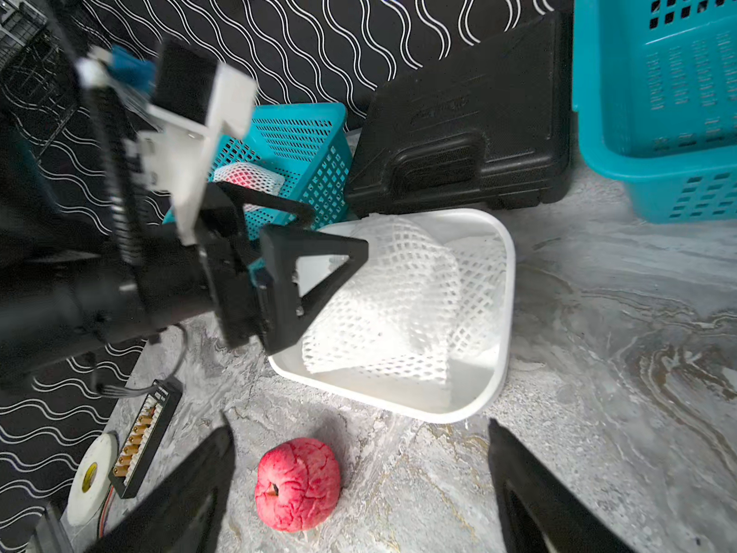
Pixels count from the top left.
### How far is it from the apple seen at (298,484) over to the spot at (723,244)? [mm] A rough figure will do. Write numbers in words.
three hundred sixty-one millimetres

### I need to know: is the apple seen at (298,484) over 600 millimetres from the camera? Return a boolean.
false

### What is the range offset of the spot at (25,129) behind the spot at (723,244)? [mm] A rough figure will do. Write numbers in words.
two hundred ninety-six millimetres

